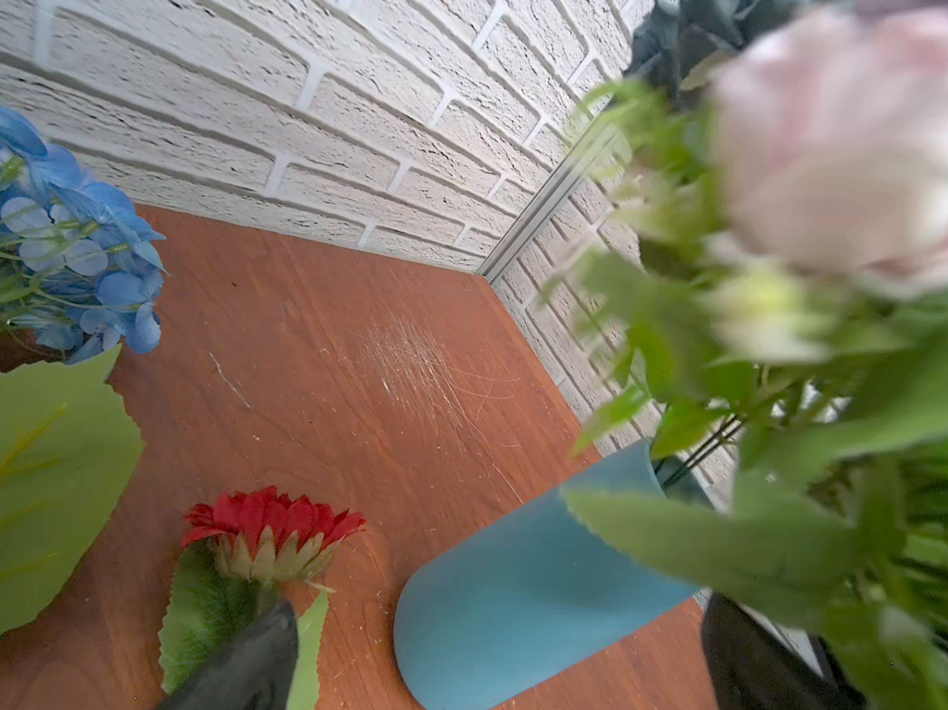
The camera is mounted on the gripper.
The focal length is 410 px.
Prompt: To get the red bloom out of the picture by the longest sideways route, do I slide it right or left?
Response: Right.

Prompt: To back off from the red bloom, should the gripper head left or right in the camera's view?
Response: Right.

